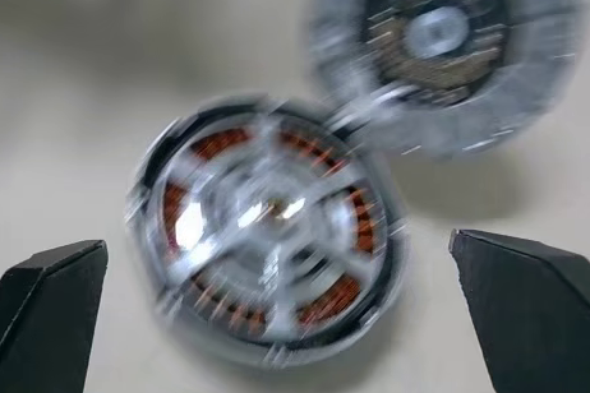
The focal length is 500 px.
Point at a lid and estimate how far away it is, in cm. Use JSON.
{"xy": [443, 26], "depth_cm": 17.2}
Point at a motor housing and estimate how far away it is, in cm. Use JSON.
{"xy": [188, 273], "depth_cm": 16.3}
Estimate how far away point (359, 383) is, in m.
0.18
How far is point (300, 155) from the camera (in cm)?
18.1
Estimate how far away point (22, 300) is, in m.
0.07
